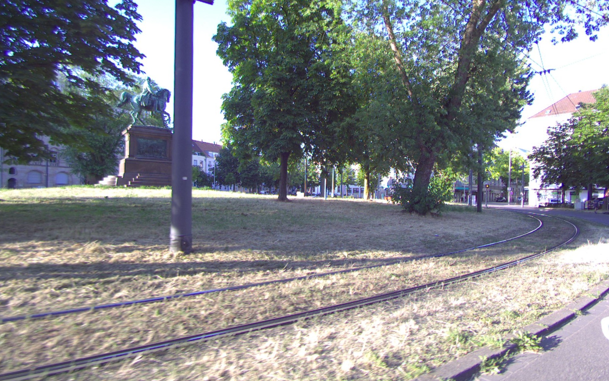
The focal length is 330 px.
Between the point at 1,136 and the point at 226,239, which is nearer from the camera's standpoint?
the point at 226,239

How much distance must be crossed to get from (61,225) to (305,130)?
41.8 feet

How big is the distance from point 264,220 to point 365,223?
12.6ft

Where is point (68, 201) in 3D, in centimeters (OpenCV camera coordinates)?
(-984, 45, 1351)

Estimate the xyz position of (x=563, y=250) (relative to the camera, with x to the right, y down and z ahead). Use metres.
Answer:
(7.55, 1.69, 9.54)

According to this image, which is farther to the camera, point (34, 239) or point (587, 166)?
point (587, 166)

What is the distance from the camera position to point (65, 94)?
810cm

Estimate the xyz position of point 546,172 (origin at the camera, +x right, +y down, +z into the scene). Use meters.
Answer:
(32.41, -2.30, 43.72)

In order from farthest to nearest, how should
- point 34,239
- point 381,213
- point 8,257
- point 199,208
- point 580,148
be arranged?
point 580,148, point 381,213, point 199,208, point 34,239, point 8,257

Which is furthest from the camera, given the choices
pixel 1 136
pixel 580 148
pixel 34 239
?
pixel 580 148

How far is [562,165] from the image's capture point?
4339 centimetres

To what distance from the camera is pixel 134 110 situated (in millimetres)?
31392

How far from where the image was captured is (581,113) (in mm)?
35362

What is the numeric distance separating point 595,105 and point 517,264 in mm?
40792

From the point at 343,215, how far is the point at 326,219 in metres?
2.15

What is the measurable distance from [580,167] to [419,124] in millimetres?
36186

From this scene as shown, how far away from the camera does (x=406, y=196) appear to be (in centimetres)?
1663

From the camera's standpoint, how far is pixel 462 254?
824 centimetres

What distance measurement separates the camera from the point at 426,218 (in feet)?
48.9

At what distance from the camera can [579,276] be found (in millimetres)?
6079

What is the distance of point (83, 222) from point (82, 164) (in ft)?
156

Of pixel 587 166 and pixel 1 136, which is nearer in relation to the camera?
pixel 1 136

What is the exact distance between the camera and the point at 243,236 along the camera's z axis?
8.42 meters
